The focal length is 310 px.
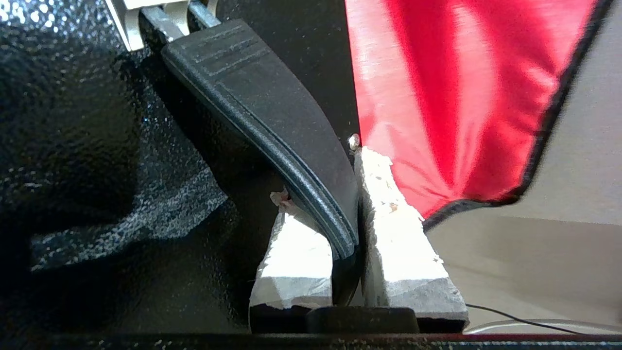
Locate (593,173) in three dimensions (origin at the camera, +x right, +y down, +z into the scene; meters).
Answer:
(0.241, -0.003, 0.266)

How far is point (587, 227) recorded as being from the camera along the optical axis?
0.990 ft

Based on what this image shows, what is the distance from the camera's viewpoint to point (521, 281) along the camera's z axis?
41.2cm

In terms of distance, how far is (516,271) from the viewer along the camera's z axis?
406 mm

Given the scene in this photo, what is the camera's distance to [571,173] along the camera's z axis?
0.28 m

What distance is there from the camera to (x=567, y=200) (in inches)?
11.61

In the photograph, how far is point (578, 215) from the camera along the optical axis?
0.981ft

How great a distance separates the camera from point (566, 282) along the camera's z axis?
1.202 feet

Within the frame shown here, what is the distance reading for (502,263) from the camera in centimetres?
41.2

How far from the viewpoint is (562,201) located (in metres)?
0.30
